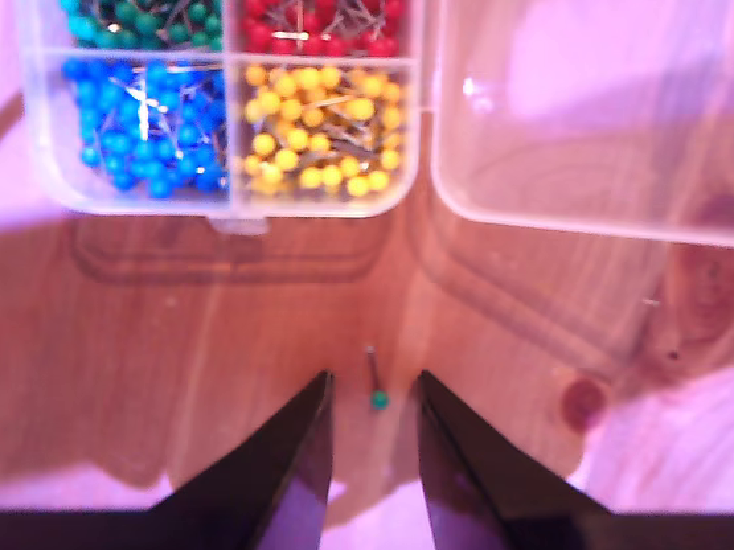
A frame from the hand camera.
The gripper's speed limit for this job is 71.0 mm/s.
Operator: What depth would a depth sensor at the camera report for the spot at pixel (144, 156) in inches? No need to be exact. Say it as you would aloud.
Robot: four inches
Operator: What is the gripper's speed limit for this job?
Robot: The gripper's speed limit is 71.0 mm/s.
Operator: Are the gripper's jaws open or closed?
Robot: Open.
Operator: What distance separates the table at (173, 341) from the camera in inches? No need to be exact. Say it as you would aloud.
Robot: five inches
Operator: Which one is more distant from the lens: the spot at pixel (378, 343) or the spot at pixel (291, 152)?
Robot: the spot at pixel (378, 343)
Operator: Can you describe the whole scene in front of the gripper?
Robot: A clear divided box holds ball-headed pins sorted into green, red, blue and yellow, with a transparent lid to its right. A single green-headed pin lies on the wooden surface near two dark gripper jaws. Pinkish light falls across parts of the wood.
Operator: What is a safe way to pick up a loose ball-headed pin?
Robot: Gently by its head, avoiding the point.
